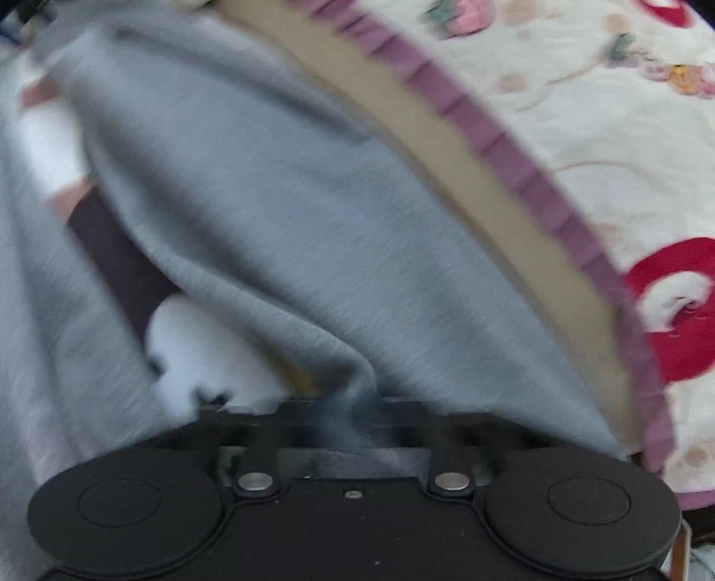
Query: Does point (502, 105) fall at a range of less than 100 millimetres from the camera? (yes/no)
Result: No.
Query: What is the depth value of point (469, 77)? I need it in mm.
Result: The depth is 278 millimetres.
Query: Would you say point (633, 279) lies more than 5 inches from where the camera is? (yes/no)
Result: Yes.
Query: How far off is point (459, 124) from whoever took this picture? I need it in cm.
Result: Roughly 31.5 centimetres.
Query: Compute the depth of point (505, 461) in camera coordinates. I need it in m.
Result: Depth: 0.060 metres.
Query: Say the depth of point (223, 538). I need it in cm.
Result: I'd estimate 4.1 centimetres.
